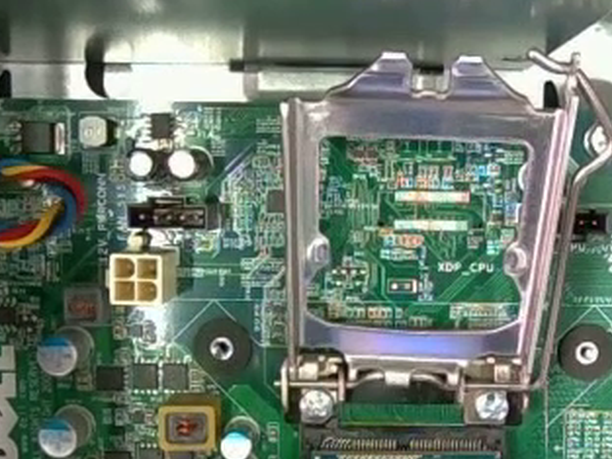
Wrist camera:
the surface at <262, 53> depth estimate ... 0.151 metres
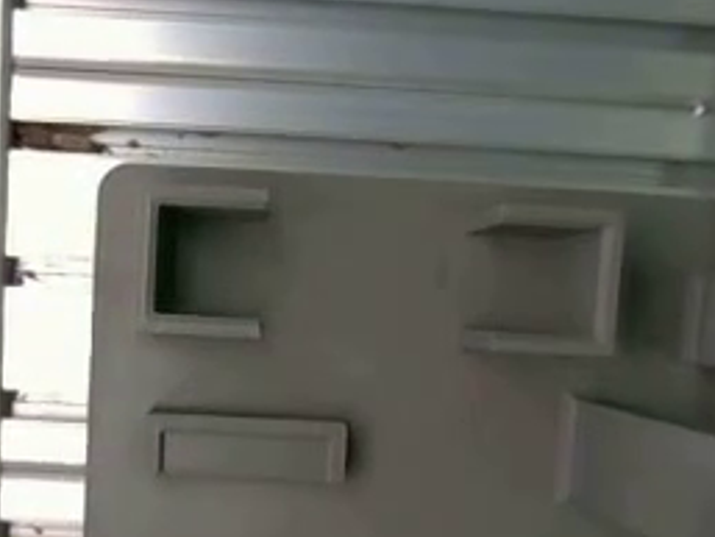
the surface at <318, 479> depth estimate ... 0.316 metres
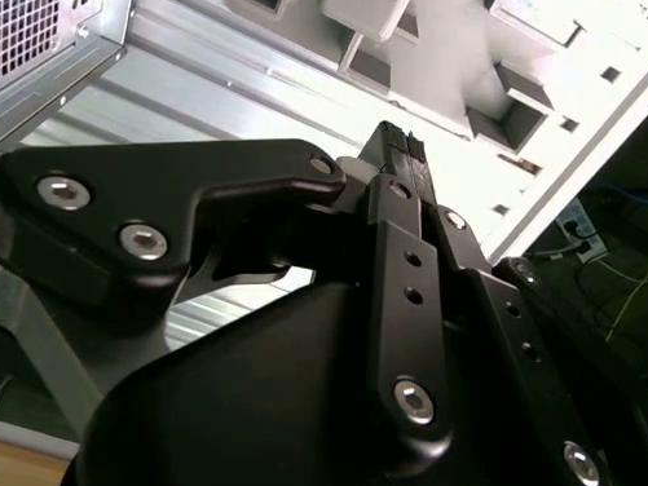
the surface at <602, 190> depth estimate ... 1.275 metres
